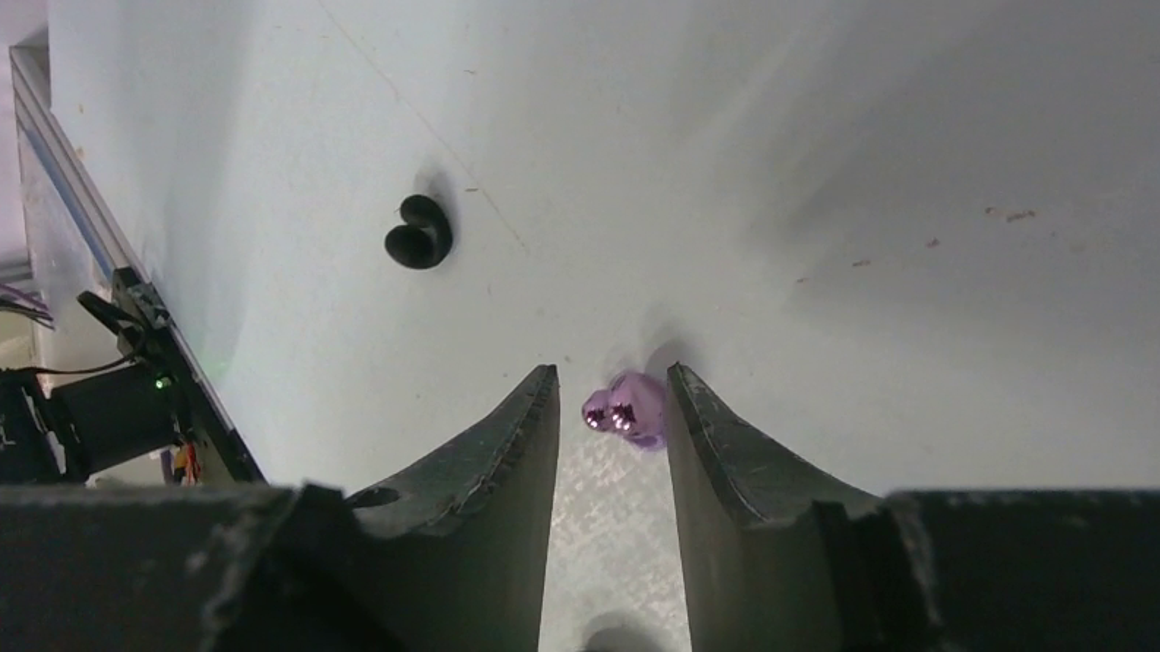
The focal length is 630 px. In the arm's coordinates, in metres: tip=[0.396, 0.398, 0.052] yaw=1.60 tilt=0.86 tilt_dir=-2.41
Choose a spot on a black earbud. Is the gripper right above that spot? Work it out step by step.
Black earbud: pixel (422, 239)
Spot straight below the gripper: (683, 340)
Gap right in the picture ≈ -0.103 m
Gap up in the picture ≈ 0.019 m
Picture right, in the arm's axes = (cos(yaw), sin(yaw)) = (cos(1.60), sin(1.60)) = (-0.029, 1.000)
Picture up, in the arm's axes = (-sin(yaw), cos(yaw)) = (-1.000, -0.029)
Move = gap right * picture right + gap up * picture up = -0.103 * (-0.029, 1.000) + 0.019 * (-1.000, -0.029) = (-0.016, -0.104) m
Target = tip + move = (0.396, 0.398) + (-0.016, -0.104) = (0.380, 0.294) m
Distance to move = sqrt((-0.016)^2 + (-0.104)^2) = 0.105 m
Lined up (within 0.02 m)? 0.105 >= 0.02, so no
